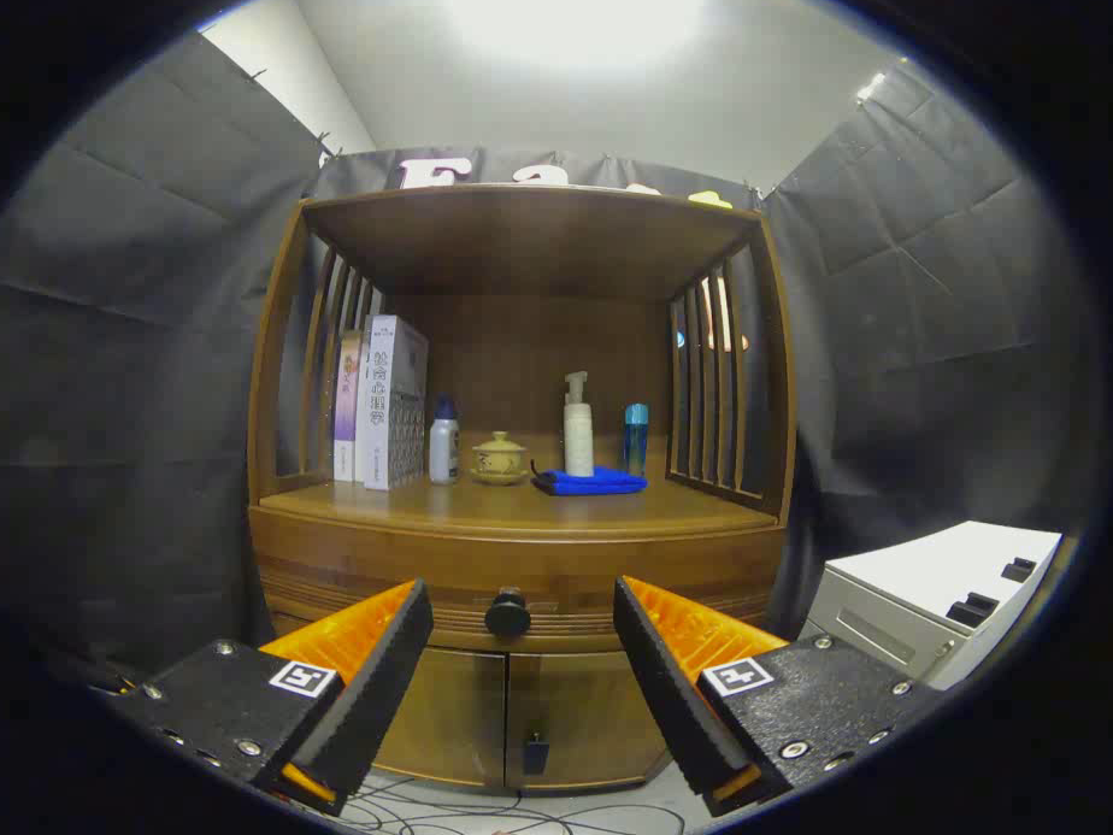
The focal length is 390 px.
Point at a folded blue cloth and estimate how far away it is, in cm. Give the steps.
Position in the image: (592, 484)
Edge pixels: (531, 481), (647, 481)
Size in pixels = 647 - 531 = 116 px
Real size ~ 16.2 cm
Distance from the camera = focal length * real size / size in pixels = 390 * 16.2 / 116 = 54.5 cm
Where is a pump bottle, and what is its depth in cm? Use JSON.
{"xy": [578, 425], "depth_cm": 59.8}
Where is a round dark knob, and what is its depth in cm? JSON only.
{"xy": [507, 616], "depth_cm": 29.2}
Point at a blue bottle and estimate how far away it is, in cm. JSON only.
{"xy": [637, 437], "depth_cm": 58.7}
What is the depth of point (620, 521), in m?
0.373
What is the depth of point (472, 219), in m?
0.414
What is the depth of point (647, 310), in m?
0.696
